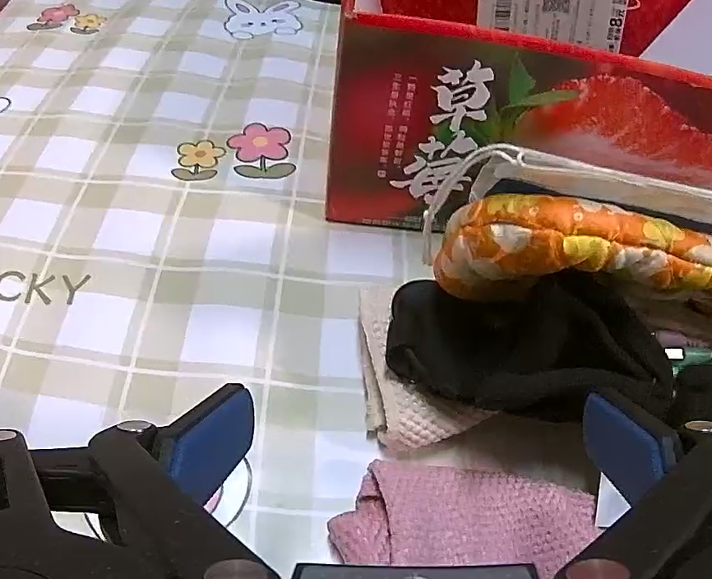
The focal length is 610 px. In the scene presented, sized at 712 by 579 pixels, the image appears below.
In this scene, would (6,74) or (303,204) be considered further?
(6,74)

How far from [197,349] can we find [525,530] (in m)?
0.169

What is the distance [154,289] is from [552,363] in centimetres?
20.0

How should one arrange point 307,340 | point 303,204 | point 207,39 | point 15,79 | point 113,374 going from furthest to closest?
point 207,39 > point 15,79 > point 303,204 > point 307,340 > point 113,374

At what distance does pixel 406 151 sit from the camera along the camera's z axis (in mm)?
310

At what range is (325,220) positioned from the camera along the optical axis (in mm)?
351

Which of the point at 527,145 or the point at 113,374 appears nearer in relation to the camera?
the point at 113,374

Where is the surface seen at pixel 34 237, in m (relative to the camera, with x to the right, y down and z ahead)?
(-0.187, -0.027, 0.319)

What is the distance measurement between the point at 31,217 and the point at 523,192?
283mm

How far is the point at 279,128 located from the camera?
40.4cm

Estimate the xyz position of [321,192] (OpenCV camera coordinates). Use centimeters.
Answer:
(-2.1, -5.8, 36.6)

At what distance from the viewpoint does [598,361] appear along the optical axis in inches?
8.22

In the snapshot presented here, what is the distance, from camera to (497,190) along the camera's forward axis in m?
0.196

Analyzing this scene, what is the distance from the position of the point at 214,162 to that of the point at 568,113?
216mm

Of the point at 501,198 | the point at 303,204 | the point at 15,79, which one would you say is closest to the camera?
the point at 501,198

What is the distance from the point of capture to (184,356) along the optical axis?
11.15 inches

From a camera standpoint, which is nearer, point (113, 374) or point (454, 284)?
point (454, 284)

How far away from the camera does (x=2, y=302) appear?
28.8 cm

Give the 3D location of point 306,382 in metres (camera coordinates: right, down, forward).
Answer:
(-0.023, 0.043, 0.281)

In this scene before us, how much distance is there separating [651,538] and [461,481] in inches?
7.10

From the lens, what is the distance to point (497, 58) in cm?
26.6

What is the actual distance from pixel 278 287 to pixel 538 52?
0.175m

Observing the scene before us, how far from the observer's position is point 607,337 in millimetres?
207
